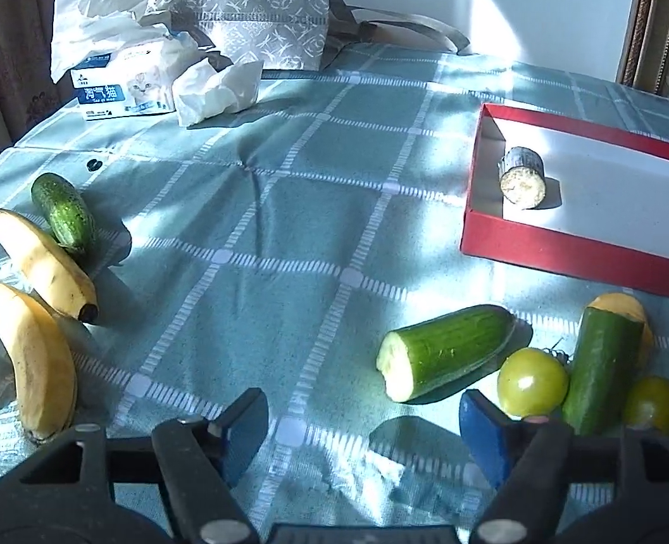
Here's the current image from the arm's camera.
Input: Compare the depth of pixel x=111, y=292 and pixel x=640, y=2. Which is farther?
Output: pixel x=640, y=2
Input: What's the z-distance of pixel x=364, y=309 from the camera? Report lengths in centimeters. Just the number.
Output: 26.7
Input: From the camera, how far is pixel x=379, y=384? Report lengths in centimeters. Just the number.
Output: 23.1
